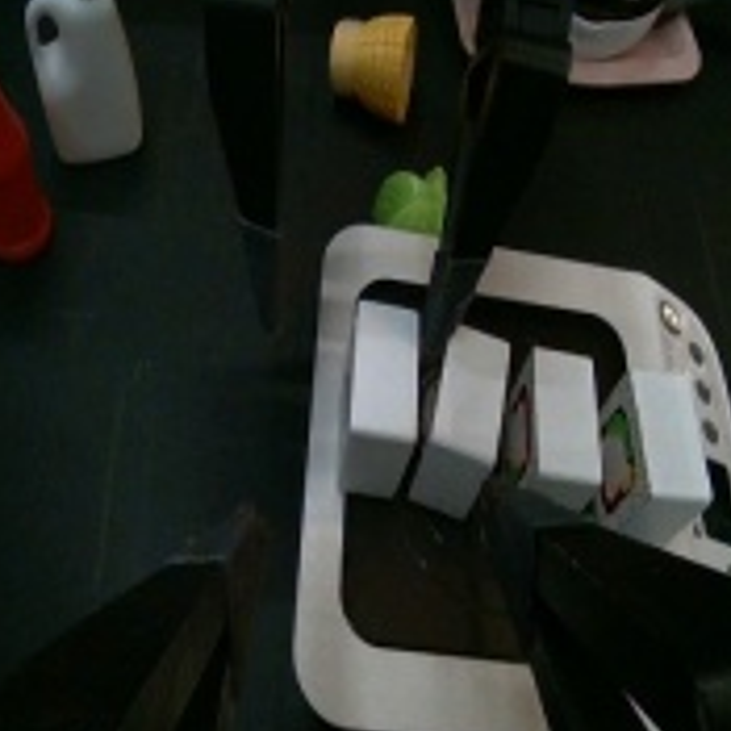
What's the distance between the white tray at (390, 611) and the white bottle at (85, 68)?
Close to 20.8 centimeters.
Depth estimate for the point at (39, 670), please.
8.1 centimeters from the camera.
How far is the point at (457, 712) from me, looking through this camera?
Roughly 20.0 centimeters from the viewpoint.
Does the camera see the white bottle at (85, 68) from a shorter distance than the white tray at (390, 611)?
nope
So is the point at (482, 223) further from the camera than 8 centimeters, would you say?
yep
